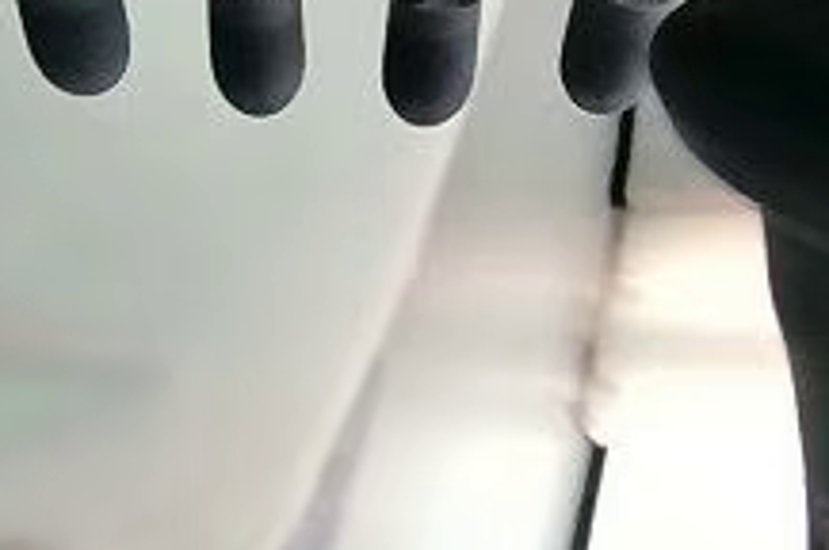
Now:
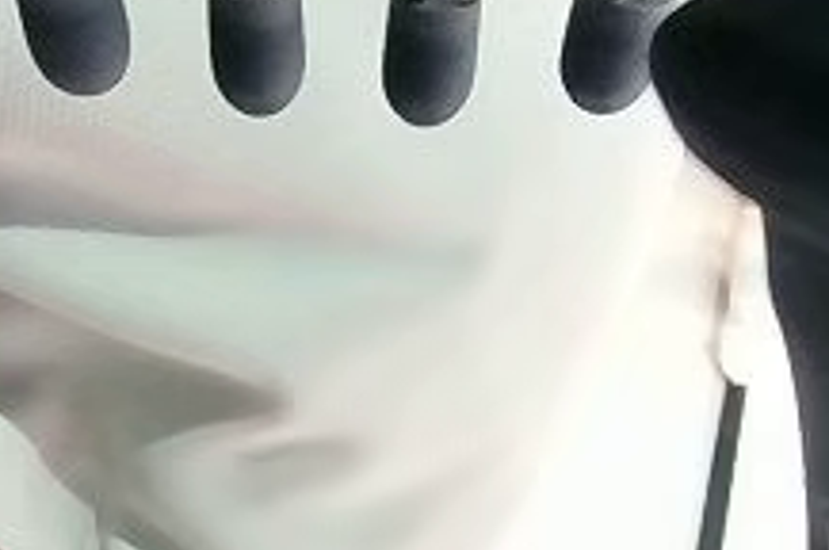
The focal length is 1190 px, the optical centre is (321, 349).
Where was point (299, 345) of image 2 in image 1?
out of view
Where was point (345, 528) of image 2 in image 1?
out of view
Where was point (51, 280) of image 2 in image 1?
out of view
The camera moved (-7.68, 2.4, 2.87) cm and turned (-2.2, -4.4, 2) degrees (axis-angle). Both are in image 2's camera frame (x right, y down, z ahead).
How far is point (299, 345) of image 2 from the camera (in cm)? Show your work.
Match in image 1: out of view, so can't triangulate
Depth by eye ≈ 36.7 cm
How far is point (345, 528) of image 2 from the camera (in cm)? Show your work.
Match in image 1: out of view, so can't triangulate
Depth by eye ≈ 43.8 cm
